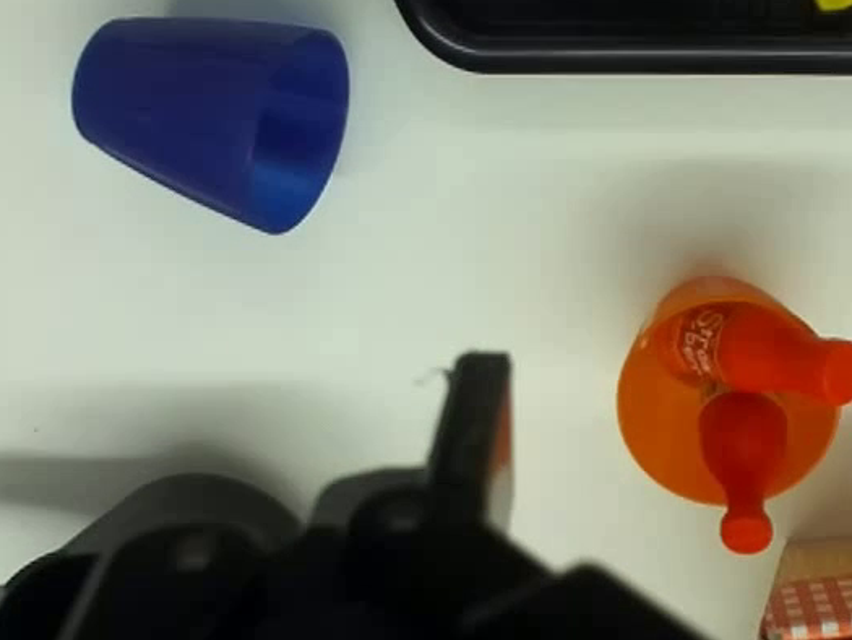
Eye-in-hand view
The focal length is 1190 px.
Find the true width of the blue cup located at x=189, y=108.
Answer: 6.6 cm
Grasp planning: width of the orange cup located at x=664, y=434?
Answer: 7.8 cm
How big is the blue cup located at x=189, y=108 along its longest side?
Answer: 9.9 cm
